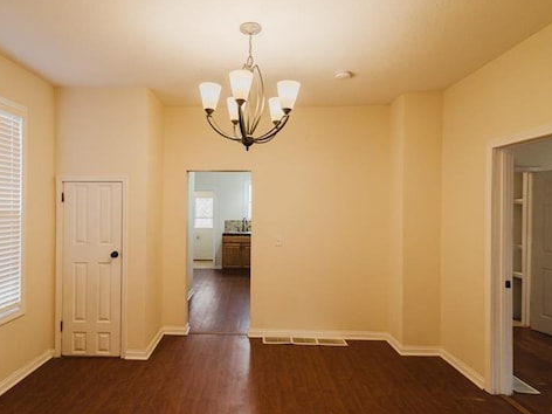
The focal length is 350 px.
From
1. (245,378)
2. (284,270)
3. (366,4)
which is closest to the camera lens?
(366,4)

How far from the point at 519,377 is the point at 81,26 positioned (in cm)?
460

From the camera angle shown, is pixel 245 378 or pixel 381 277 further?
pixel 381 277

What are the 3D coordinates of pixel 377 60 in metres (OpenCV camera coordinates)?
(0.82, -1.21, 2.99)

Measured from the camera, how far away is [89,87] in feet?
11.1

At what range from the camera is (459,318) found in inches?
141

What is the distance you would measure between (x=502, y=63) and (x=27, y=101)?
13.2 feet

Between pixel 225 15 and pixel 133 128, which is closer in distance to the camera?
pixel 225 15

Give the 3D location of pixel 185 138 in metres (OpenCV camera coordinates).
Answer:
(-1.10, -0.82, 4.14)

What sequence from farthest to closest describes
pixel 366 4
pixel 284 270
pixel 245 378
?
pixel 284 270 → pixel 245 378 → pixel 366 4

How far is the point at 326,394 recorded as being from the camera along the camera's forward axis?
2940 mm

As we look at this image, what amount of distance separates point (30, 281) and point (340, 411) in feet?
9.43

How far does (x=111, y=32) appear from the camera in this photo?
2344mm

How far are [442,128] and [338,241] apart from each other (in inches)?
64.3

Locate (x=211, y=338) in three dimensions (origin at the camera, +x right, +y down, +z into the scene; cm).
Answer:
(-77, 154, 406)

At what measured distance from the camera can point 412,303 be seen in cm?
388

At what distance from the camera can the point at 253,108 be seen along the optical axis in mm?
3966

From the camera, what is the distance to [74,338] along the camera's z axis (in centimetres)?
340

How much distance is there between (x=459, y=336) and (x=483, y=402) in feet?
2.31

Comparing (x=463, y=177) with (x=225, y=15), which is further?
(x=463, y=177)

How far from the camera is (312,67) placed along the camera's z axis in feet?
10.1

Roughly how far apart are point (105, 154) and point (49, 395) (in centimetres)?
219

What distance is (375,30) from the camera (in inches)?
98.4
